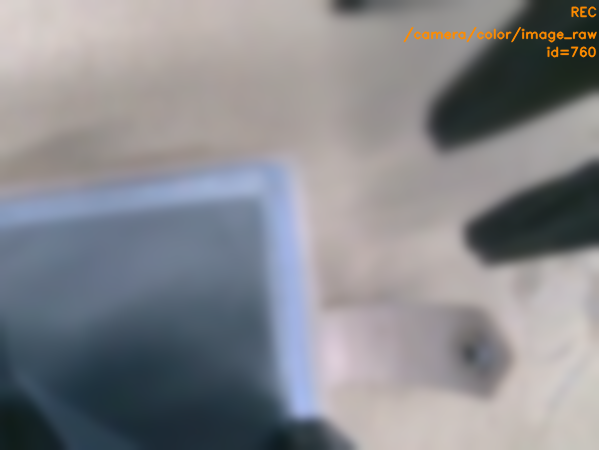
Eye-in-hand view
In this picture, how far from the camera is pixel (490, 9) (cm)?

24.5 cm

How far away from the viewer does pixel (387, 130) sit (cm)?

21.9 cm

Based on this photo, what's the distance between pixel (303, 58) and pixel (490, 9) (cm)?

7.4 cm

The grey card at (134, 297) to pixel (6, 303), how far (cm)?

2.4 cm

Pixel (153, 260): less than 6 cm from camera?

no

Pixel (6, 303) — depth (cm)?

13.7 cm

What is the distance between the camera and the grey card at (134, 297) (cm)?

14.0 cm

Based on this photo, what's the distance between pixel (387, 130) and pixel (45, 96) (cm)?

9.7 cm

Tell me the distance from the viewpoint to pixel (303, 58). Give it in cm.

20.0 cm

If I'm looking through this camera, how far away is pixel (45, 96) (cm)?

15.6 cm

